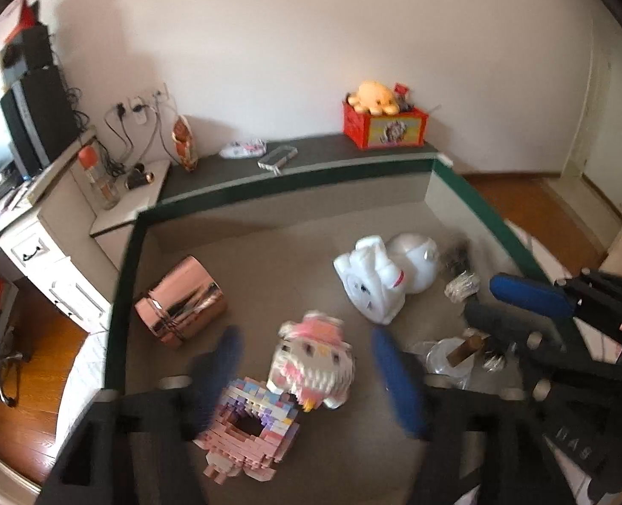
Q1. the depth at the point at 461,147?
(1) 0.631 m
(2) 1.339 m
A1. 2

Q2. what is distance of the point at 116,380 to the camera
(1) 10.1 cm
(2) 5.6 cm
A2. 1

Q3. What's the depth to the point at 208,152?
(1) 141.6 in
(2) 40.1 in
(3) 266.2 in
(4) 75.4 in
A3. 2

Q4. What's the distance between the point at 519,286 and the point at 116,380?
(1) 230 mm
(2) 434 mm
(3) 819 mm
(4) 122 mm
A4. 1

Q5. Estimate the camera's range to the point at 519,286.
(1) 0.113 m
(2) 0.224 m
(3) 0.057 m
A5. 1

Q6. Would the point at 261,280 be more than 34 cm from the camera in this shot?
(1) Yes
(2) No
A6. 2

